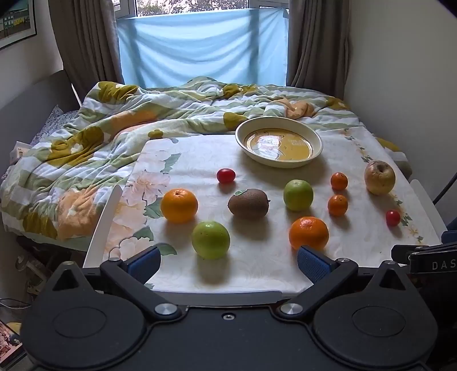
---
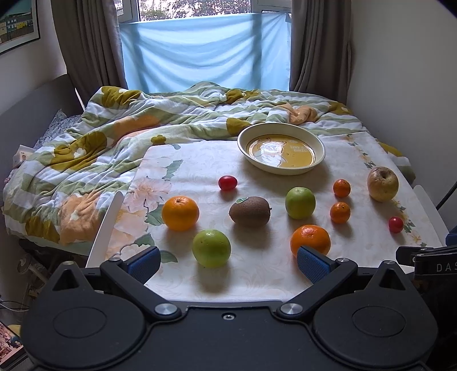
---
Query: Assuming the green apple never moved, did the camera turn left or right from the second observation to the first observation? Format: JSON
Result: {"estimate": "right"}
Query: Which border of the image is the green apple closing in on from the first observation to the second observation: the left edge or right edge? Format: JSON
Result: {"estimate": "right edge"}
